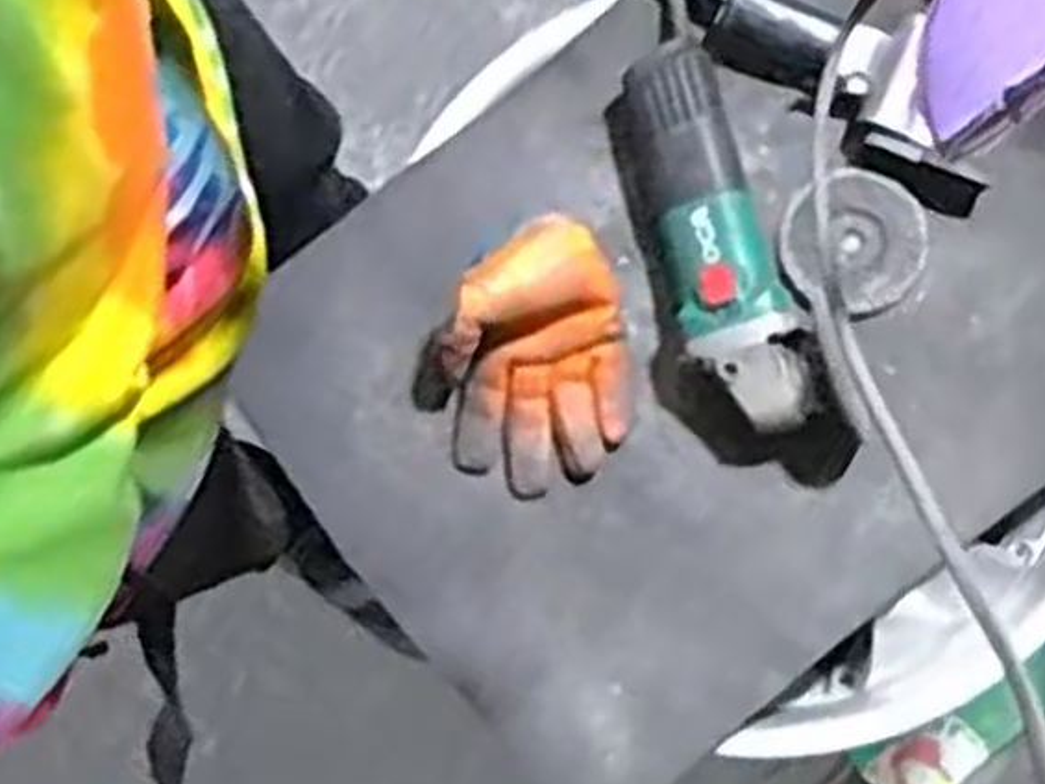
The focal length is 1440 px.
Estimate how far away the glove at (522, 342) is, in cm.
88.6
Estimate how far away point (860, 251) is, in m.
0.924
